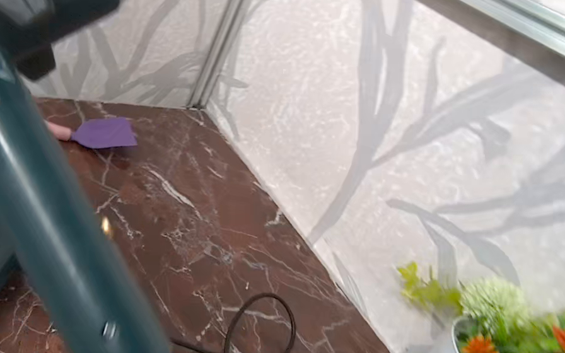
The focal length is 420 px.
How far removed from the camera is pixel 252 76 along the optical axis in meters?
0.817

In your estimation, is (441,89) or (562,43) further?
(441,89)

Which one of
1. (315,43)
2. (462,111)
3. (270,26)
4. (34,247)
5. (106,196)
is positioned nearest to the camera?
(34,247)

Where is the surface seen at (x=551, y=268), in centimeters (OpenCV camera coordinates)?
(27.6, 9.0, 52.3)

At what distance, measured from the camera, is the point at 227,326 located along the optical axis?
19.25 inches

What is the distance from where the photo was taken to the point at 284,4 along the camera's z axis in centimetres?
76.2

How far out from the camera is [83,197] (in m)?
0.150

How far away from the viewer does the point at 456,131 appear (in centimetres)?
58.3

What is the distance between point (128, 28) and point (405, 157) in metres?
0.510

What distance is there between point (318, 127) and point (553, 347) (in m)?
0.410

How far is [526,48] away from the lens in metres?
0.532

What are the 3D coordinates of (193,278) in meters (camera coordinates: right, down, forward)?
(-0.112, 0.117, 0.512)

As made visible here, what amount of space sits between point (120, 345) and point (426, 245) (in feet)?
1.733

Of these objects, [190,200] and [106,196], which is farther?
[190,200]

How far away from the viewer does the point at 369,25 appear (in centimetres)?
65.7

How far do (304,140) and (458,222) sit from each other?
262mm

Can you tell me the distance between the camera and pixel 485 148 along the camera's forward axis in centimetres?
56.3

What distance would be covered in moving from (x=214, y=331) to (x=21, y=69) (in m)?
0.371

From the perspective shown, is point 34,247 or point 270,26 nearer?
point 34,247

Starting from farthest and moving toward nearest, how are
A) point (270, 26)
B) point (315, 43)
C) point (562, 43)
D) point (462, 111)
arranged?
point (270, 26), point (315, 43), point (462, 111), point (562, 43)

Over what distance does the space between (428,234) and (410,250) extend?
3.3 centimetres

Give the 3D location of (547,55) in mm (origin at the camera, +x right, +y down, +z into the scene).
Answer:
(275, -123, 521)

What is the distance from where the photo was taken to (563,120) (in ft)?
1.685
